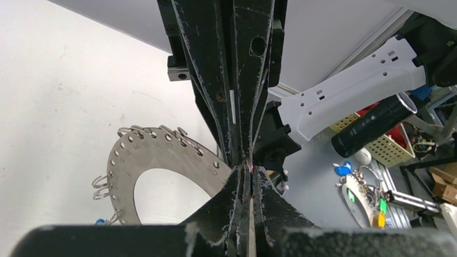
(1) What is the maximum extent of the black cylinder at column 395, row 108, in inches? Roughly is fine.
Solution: 8 inches
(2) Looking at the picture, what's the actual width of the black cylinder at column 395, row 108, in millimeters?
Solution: 65 millimeters
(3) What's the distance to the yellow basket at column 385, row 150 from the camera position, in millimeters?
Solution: 853 millimeters
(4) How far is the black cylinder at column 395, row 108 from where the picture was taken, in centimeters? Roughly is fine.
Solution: 68 centimeters
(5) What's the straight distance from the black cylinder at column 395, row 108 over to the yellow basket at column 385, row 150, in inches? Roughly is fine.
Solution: 8 inches
